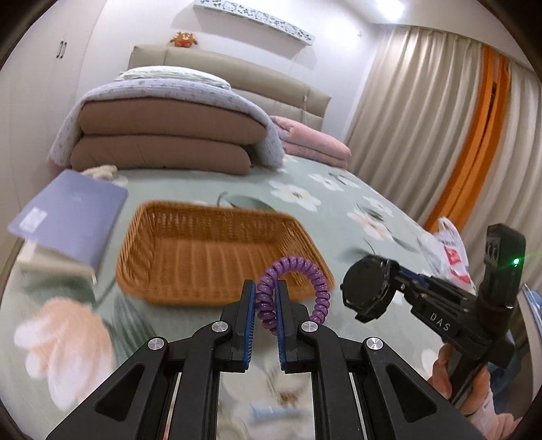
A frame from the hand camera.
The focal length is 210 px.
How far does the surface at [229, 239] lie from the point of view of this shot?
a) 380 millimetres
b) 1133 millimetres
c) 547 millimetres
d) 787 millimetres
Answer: a)
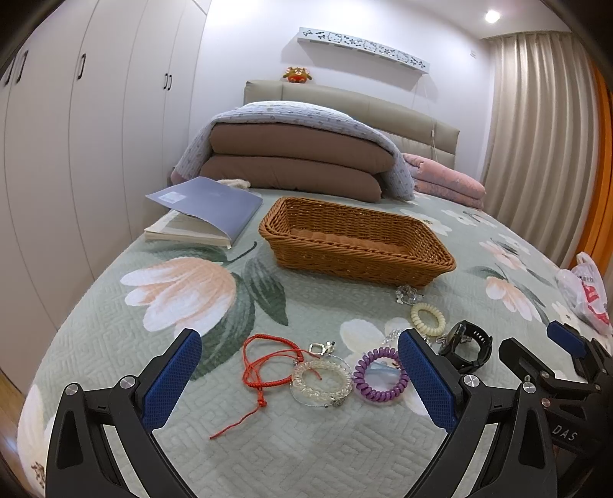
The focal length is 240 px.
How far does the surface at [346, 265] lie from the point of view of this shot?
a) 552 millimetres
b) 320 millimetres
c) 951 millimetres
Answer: b)
